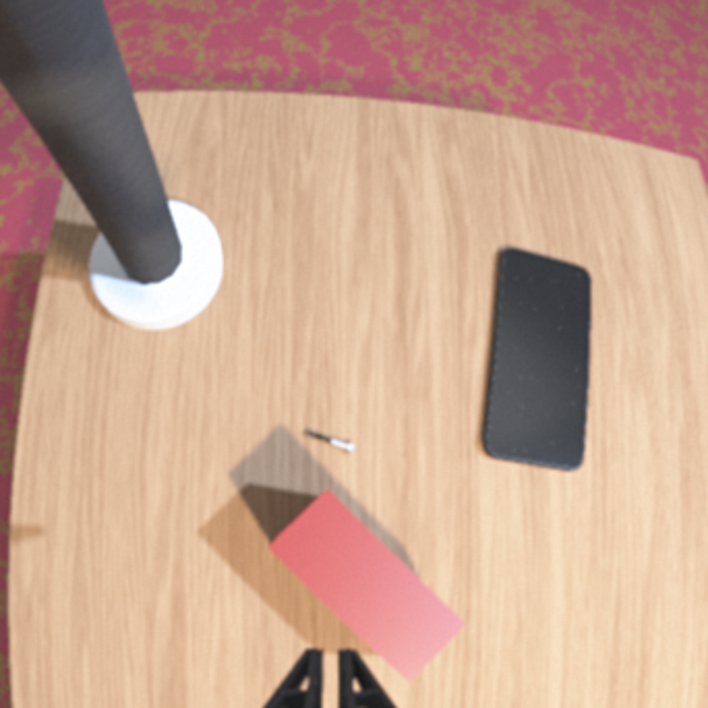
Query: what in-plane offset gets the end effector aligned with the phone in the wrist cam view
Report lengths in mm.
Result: 143mm right, 79mm up
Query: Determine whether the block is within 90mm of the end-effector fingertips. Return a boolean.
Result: false
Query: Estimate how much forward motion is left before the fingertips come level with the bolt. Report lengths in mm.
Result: 236mm
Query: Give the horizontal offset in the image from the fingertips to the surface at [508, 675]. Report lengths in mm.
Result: 115mm right
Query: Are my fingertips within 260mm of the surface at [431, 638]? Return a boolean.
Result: true
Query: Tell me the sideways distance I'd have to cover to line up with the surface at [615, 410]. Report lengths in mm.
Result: 207mm right
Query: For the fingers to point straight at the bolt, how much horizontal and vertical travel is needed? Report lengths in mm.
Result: 1mm right, 28mm up
